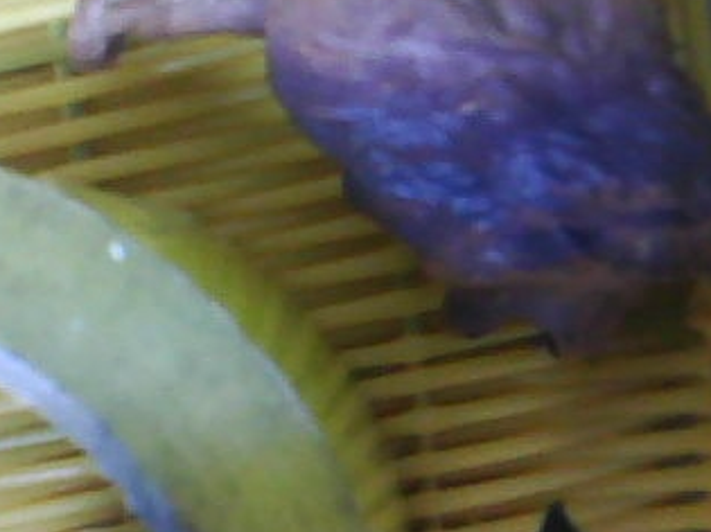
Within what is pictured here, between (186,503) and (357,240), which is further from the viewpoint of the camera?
(357,240)

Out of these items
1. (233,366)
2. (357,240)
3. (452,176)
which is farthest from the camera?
(357,240)

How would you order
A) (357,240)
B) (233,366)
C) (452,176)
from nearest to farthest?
(233,366)
(452,176)
(357,240)

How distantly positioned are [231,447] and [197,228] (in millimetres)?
47

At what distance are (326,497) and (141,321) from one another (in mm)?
22

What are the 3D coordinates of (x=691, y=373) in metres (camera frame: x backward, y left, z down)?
(-0.142, -0.041, 0.013)

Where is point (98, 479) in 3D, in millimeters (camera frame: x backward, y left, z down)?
(-146, 35, 29)

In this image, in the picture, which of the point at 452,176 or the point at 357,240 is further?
the point at 357,240

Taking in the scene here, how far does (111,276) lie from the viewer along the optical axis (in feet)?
0.311

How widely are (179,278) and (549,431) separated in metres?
0.066

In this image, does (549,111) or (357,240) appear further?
(357,240)

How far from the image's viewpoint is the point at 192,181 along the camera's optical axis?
0.471ft

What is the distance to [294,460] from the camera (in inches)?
3.70

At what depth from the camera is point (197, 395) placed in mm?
94

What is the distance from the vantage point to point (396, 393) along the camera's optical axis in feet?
0.472

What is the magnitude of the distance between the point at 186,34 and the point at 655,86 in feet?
0.173

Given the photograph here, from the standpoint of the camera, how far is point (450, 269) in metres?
0.120

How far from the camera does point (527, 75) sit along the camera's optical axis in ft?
0.362

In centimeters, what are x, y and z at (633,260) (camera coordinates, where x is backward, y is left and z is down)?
(-11.8, -2.8, 0.0)

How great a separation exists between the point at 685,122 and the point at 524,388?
0.042 meters

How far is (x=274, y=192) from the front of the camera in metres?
0.143

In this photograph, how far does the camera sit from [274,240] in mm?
144

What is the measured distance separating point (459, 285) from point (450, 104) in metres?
0.021
